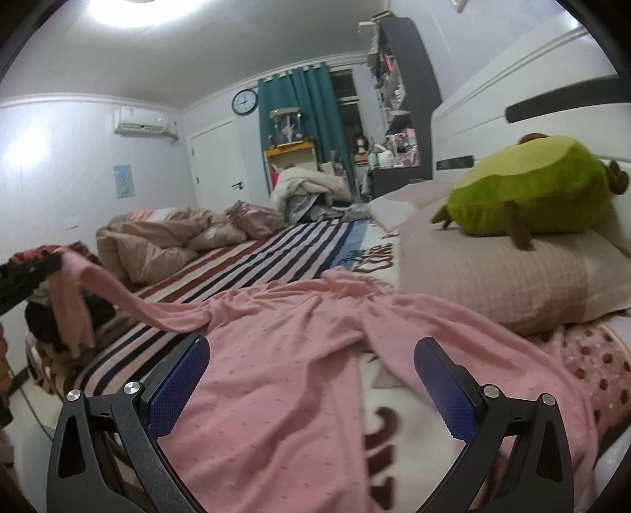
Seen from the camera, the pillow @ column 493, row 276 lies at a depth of 23.7 centimetres.
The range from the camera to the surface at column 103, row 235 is 64.0 centimetres.
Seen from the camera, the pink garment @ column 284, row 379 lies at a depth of 26.3 centimetres.
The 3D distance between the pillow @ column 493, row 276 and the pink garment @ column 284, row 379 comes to 28.3 centimetres.
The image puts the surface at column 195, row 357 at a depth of 9.6 centimetres.
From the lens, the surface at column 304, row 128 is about 274.1 centimetres away.
